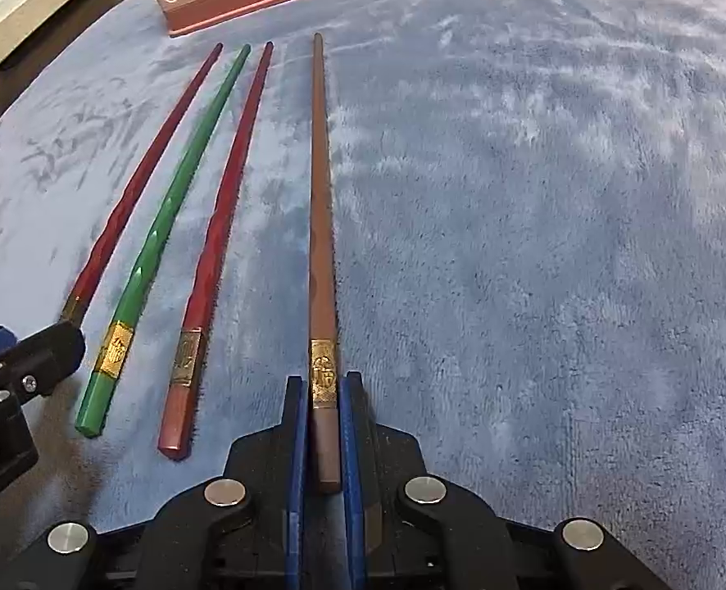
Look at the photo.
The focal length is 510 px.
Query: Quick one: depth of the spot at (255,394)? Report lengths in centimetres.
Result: 13.4
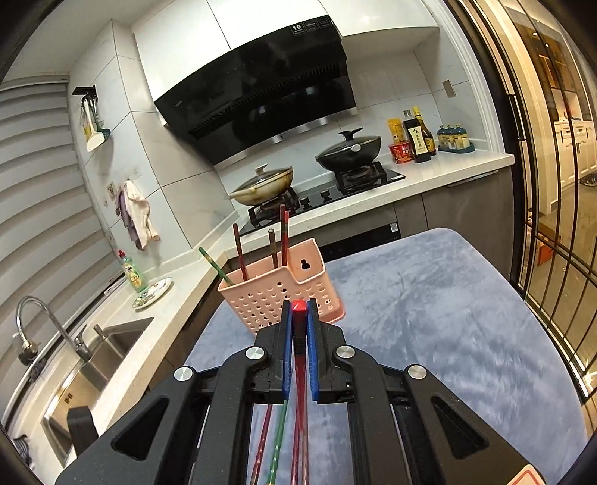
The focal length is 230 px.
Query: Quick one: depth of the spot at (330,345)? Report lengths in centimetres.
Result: 8.0
